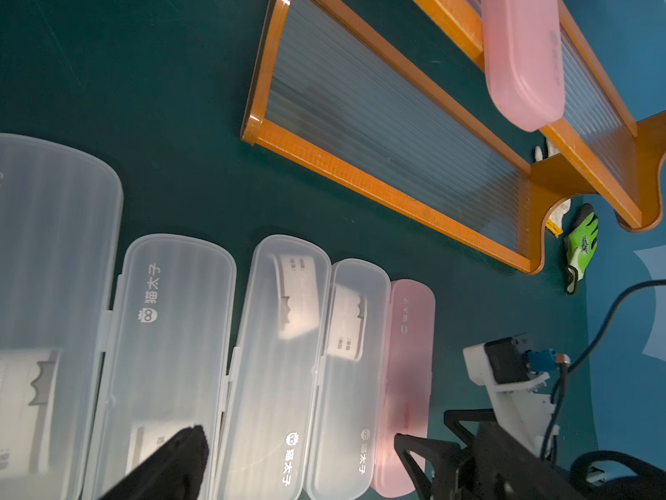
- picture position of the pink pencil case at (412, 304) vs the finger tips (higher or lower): higher
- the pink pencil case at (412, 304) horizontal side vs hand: right
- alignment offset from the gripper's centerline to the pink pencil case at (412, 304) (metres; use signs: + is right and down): 0.080, 0.099
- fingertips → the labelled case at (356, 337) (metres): 0.185
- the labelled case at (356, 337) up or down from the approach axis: down
